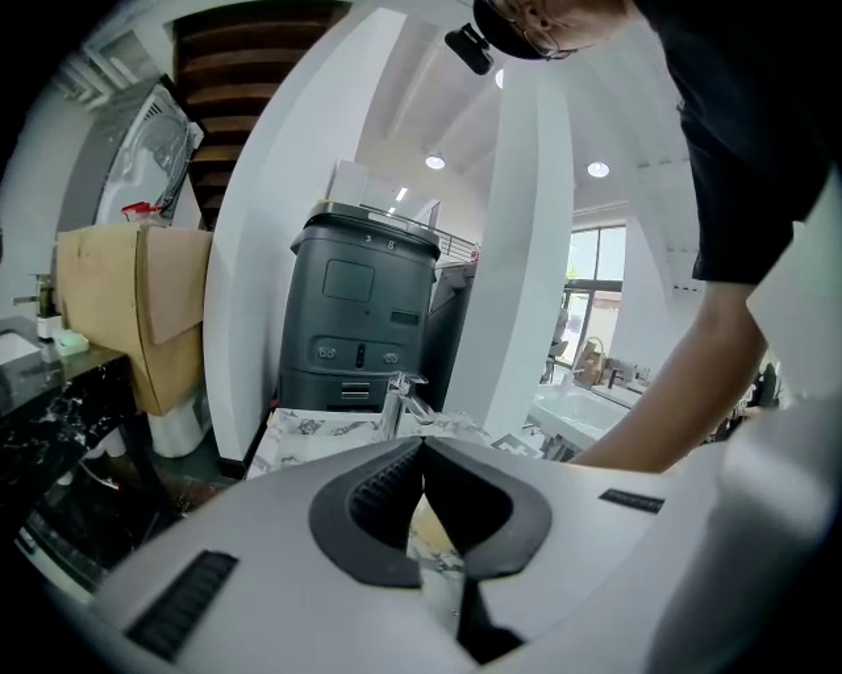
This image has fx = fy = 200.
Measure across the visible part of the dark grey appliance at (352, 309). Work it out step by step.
Real size ≈ 50.3 cm
Opposite edges: (288, 303), (426, 316)
Size in the image = √((426 − 288)² + (316 − 303)²) = 139 px
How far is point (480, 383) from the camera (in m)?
0.607
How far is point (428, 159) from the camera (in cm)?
405.9
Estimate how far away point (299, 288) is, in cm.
59.4
